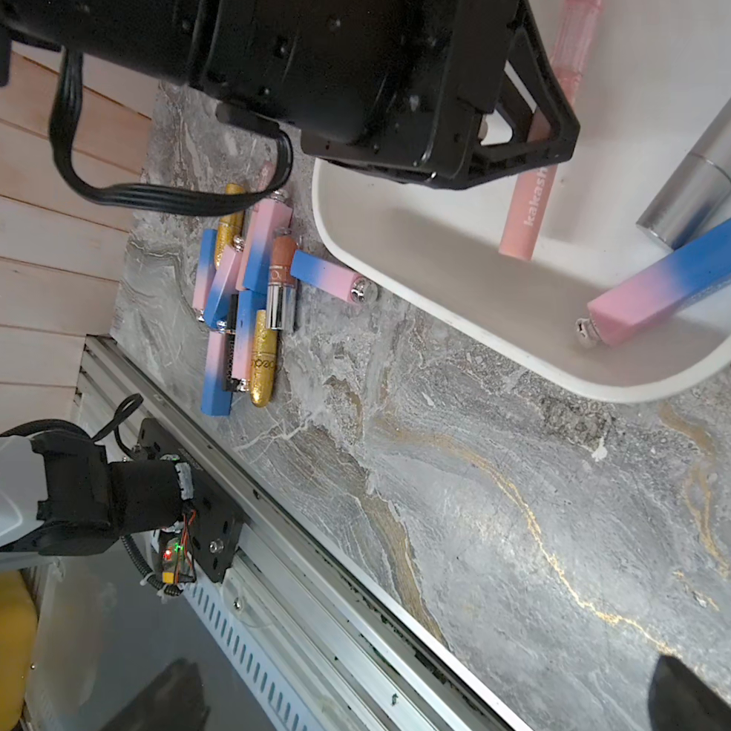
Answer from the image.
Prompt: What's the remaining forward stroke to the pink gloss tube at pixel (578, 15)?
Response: ~19.0 cm

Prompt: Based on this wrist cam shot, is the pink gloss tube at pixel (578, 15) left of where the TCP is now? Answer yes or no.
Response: no

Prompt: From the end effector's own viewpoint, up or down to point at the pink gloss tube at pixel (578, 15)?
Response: up

